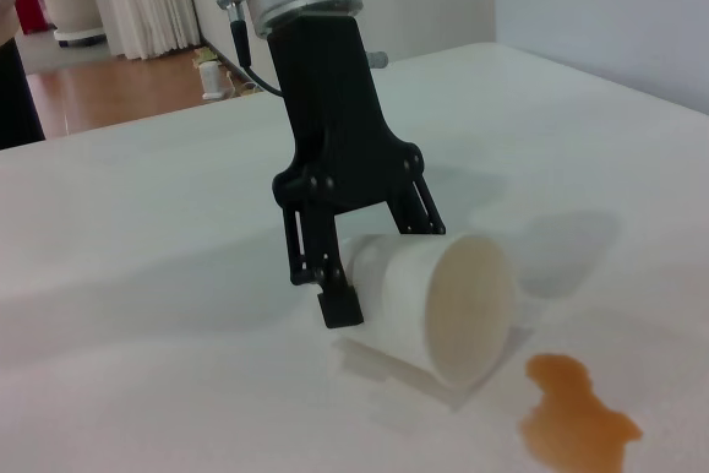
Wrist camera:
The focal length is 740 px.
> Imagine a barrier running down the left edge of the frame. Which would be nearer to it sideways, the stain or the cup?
the cup
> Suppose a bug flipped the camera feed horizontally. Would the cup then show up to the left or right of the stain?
right
